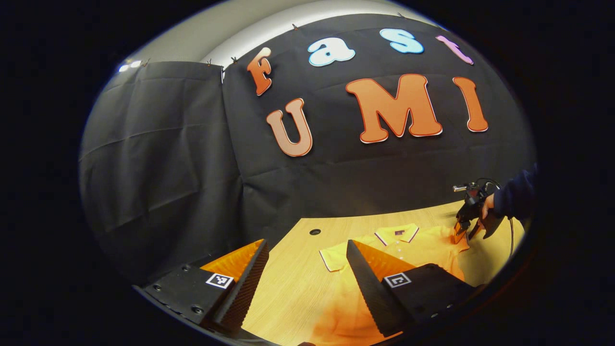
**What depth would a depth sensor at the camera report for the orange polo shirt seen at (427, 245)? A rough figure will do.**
From the viewpoint of this photo, the orange polo shirt seen at (427, 245) is 0.35 metres away.

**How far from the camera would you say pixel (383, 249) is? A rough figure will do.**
From the lens, pixel (383, 249) is about 0.44 metres away.

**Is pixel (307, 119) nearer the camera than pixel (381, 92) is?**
No.

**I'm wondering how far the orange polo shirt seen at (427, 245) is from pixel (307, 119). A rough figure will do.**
The real-world distance between pixel (307, 119) and the orange polo shirt seen at (427, 245) is approximately 0.80 metres.

